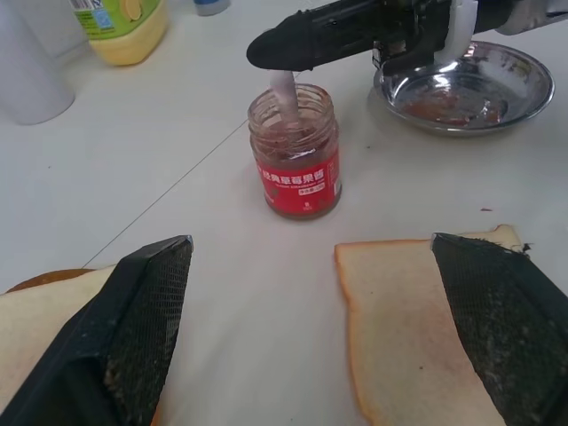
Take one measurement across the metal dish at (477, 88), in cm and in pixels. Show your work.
True span ≈ 13.3 cm
Edge pixels: (394, 115), (545, 66)
Span in pixels = sqrt((545 - 394)^2 + (115 - 66)^2) = 159 px
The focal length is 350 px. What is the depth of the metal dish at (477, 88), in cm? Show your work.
Distance = focal length * true span / span in pixels = 350 * 13.3 / 159 = 29.3 cm
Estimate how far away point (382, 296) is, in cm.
19.4
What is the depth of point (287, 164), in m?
0.209
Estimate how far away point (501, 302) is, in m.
0.070
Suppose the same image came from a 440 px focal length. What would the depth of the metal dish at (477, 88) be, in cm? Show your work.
Distance = focal length * true span / span in pixels = 440 * 13.3 / 159 = 36.8 cm
